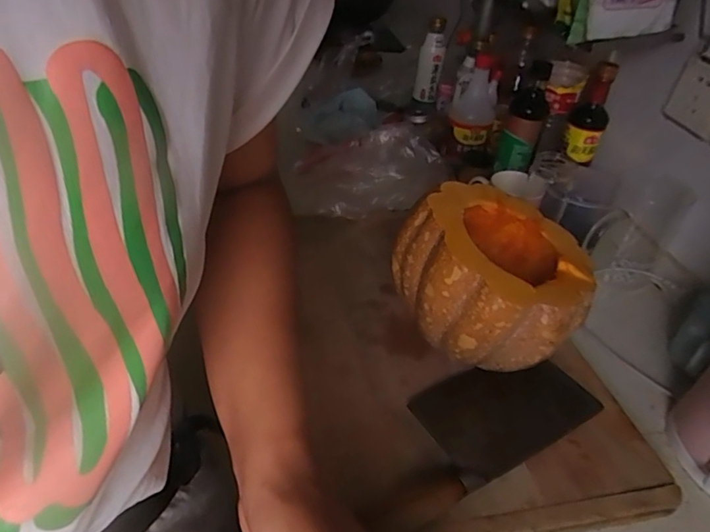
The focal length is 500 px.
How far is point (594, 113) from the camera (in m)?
0.79
